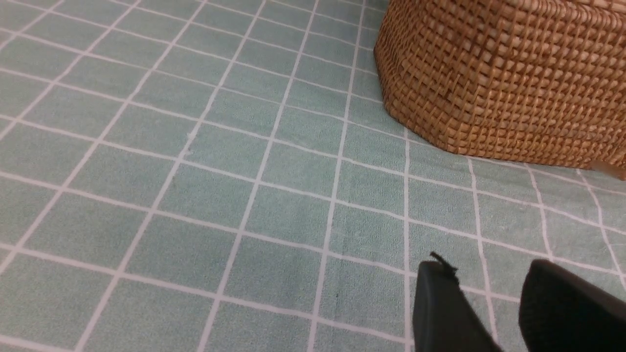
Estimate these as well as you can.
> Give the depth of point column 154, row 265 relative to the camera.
21.1 cm.
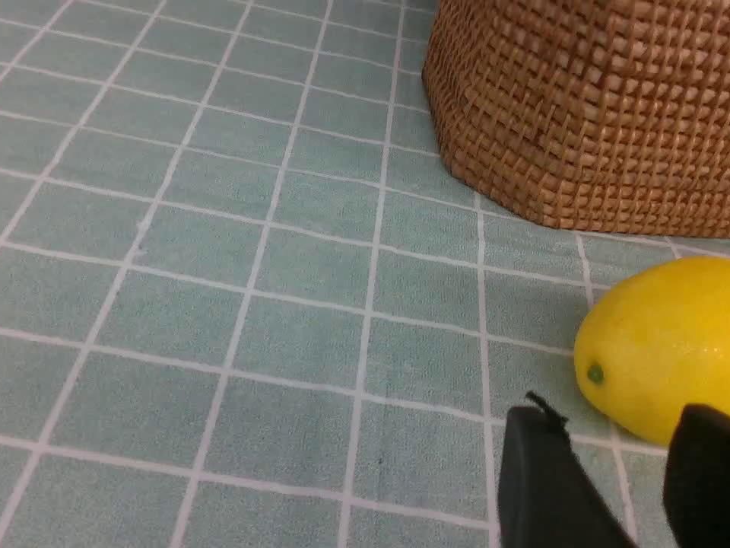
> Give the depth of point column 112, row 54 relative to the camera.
36.3 cm.
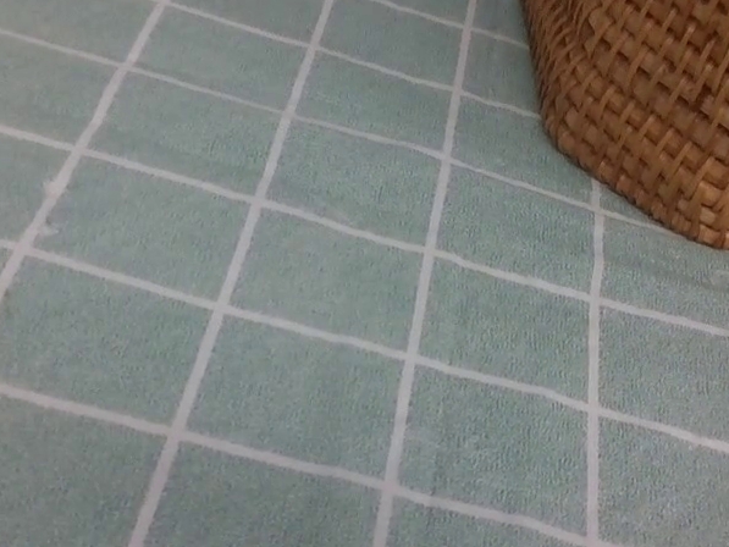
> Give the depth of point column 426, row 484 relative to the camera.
23.8 cm.
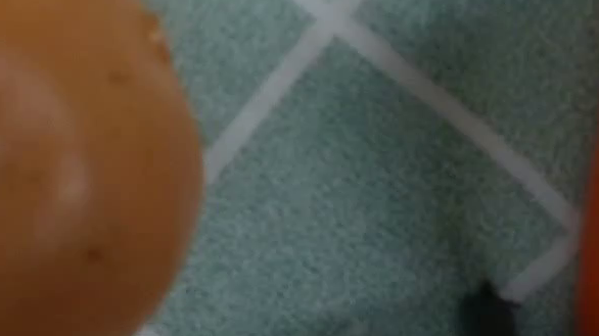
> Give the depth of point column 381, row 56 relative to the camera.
10.2 cm.
